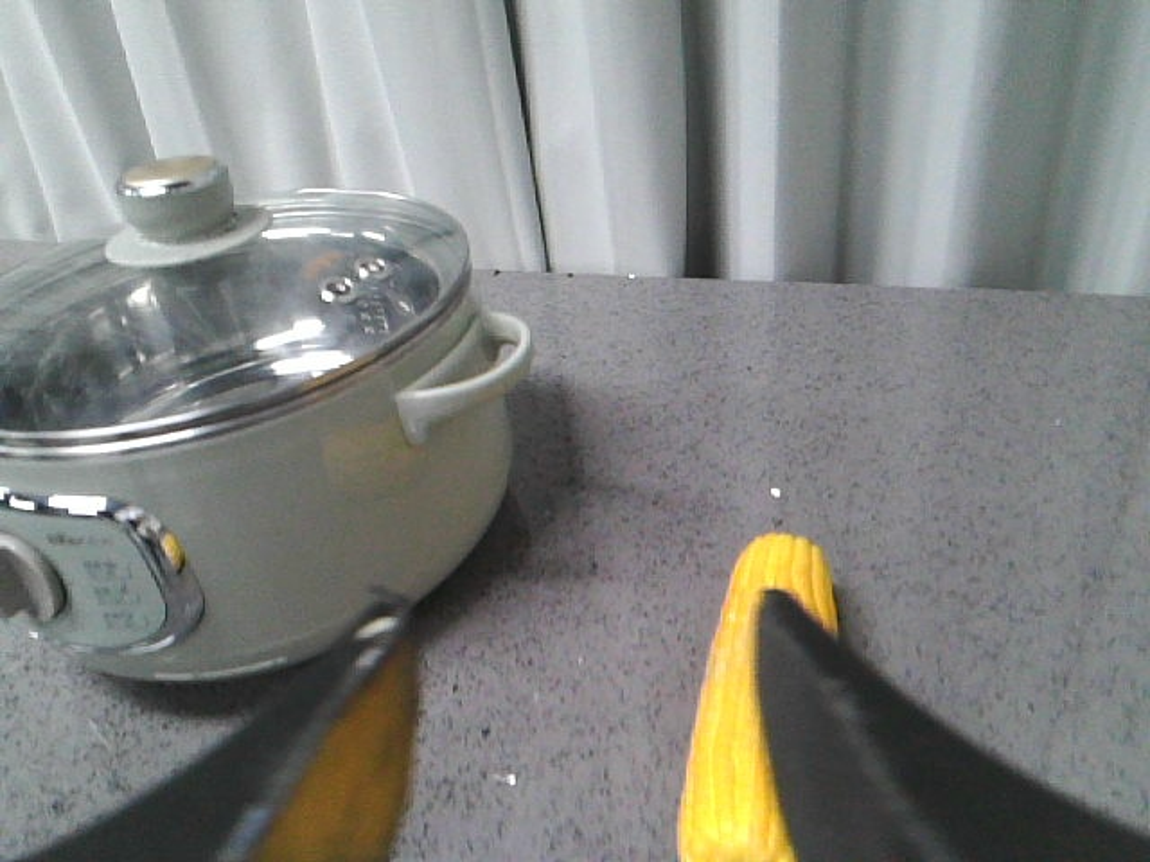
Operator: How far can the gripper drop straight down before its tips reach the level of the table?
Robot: About 20.5 cm
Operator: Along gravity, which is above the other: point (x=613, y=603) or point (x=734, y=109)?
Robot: Point (x=734, y=109)
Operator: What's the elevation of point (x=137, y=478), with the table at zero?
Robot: About 12.2 cm
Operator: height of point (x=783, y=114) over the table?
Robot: About 11.5 cm
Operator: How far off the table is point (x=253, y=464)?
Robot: About 11.7 cm
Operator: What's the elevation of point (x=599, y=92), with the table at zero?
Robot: About 13.6 cm
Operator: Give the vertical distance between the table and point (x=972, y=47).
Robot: About 15.5 cm
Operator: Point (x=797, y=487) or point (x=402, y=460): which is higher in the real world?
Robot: Point (x=402, y=460)
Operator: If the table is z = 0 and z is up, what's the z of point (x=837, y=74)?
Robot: About 13.5 cm
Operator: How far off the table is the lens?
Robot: About 29.6 cm
